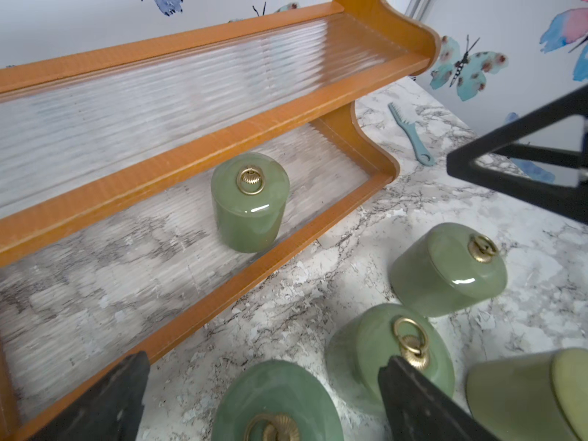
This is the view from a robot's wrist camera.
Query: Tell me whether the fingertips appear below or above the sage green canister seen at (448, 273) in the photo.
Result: Below
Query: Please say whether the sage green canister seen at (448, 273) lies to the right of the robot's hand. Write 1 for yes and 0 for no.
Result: 1
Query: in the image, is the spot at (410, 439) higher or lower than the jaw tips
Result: Lower
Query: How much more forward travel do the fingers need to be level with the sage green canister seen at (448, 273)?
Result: About 11.5cm
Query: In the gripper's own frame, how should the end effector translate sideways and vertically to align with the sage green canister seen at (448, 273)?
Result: Right by 16.5cm, down by 4.7cm
